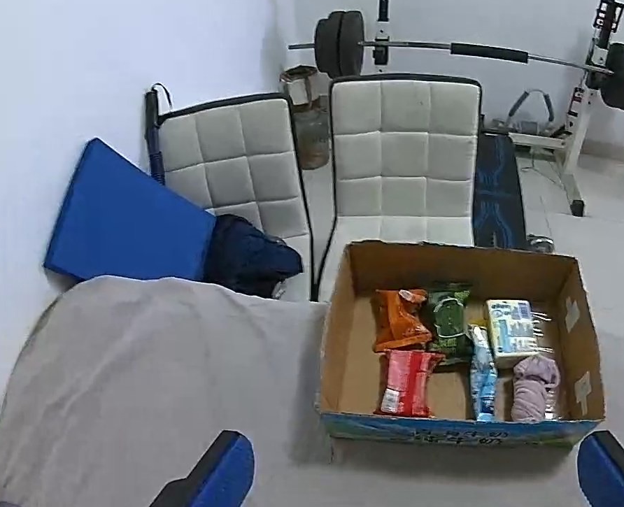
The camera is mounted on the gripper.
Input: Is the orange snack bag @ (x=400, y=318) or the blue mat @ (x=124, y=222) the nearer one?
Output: orange snack bag
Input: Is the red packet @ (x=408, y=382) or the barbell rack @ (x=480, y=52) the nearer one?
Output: red packet
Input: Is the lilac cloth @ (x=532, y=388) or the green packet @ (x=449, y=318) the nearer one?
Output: lilac cloth
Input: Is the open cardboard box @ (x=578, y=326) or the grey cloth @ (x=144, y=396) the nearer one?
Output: open cardboard box
